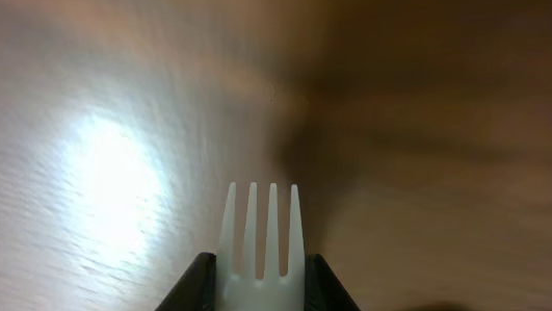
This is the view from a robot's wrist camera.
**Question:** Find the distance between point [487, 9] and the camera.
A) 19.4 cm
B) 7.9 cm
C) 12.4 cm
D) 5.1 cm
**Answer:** C

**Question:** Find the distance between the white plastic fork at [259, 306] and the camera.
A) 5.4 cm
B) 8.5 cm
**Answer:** B

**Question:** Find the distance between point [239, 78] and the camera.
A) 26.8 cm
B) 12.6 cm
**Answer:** B

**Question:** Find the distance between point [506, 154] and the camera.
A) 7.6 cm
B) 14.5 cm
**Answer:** B

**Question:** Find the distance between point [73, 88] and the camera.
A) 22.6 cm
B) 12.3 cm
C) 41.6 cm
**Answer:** B

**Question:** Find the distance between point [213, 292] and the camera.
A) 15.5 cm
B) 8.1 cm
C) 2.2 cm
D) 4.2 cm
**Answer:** B

